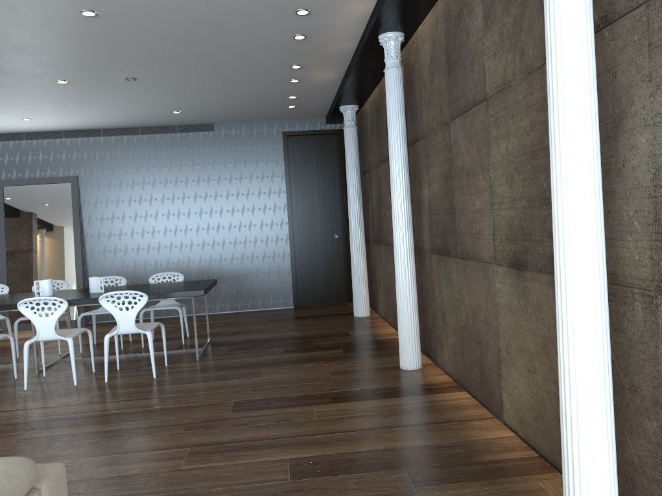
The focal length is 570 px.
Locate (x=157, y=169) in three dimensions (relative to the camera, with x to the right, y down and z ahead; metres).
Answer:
(-2.70, -1.22, 8.95)

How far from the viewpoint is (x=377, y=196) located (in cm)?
742

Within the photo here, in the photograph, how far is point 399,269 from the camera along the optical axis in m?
4.98

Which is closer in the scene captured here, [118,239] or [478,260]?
[478,260]

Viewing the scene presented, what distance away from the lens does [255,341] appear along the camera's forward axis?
6.67m

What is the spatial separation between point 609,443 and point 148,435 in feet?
9.34

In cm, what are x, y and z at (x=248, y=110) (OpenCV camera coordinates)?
(-117, -197, 820)

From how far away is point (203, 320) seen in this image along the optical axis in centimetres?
853

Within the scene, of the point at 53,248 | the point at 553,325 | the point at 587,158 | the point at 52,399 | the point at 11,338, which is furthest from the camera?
the point at 53,248

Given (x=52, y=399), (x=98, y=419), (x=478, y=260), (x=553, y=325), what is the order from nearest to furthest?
(x=553, y=325) → (x=478, y=260) → (x=98, y=419) → (x=52, y=399)

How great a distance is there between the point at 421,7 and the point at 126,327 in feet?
12.2

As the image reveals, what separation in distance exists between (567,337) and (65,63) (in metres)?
5.22

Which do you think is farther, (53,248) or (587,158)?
(53,248)

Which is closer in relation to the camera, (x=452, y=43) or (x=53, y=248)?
(x=452, y=43)

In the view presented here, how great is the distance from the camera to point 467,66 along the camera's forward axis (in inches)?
149

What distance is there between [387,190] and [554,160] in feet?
15.4

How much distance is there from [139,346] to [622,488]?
5.70 meters

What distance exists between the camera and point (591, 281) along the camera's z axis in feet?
6.62

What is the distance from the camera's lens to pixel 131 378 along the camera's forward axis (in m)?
5.32

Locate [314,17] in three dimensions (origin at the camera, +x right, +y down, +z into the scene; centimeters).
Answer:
(-13, -188, 467)

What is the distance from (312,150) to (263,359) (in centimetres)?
442

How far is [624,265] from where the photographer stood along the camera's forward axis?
2.20 m

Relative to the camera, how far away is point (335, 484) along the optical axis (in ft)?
9.50
